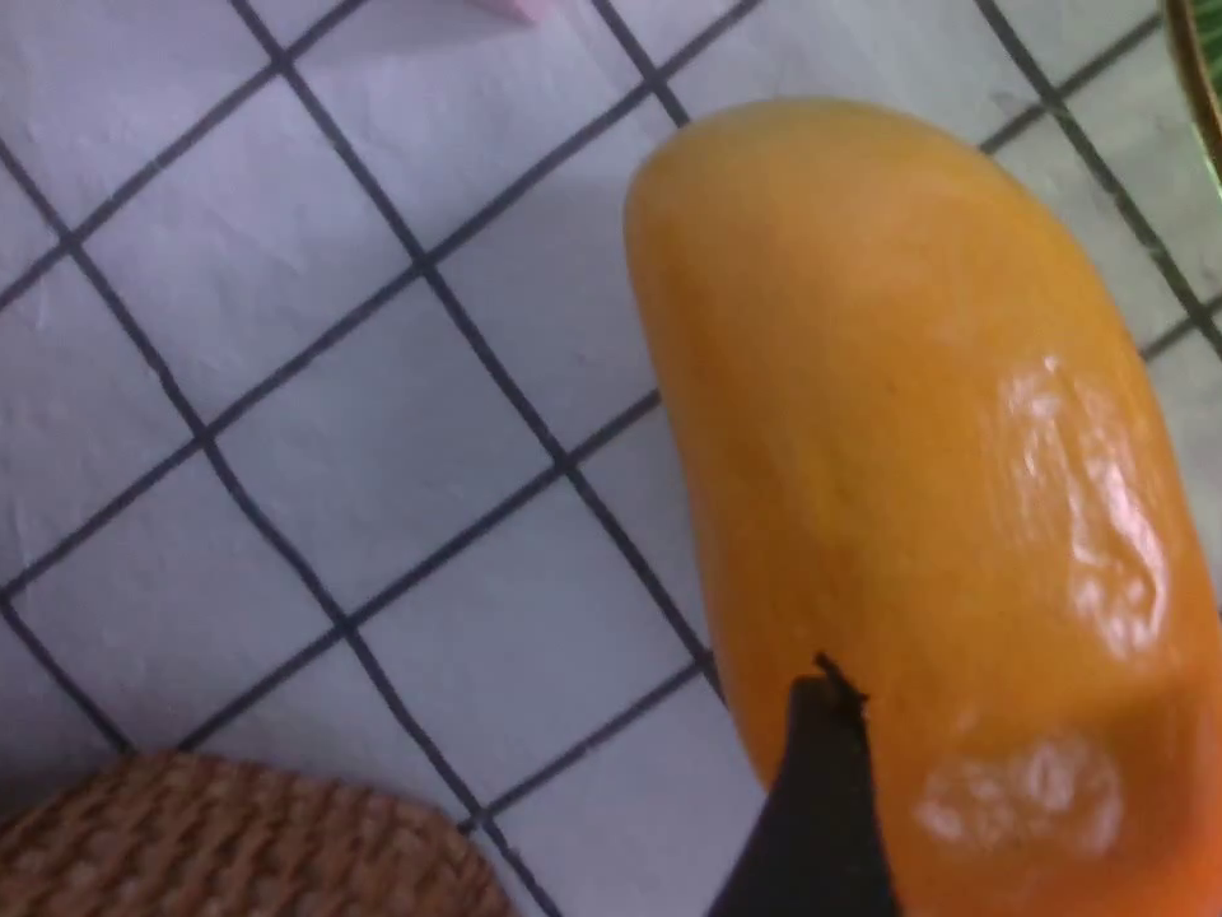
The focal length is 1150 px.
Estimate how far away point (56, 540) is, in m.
0.210
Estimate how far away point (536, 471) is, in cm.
19.7
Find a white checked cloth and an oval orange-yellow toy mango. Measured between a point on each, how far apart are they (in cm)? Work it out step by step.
White checked cloth: at (381, 446), depth ≈ 20.1 cm
Oval orange-yellow toy mango: at (928, 483), depth ≈ 12.6 cm
Gap across the image ≈ 8.1 cm
Depth gap = 20.1 − 12.6 = 7.5 cm
Straight-line distance = √(gap across the image² + depth gap²) = √(8.1² + 7.5²) = 11.0 cm
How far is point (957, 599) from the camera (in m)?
0.126
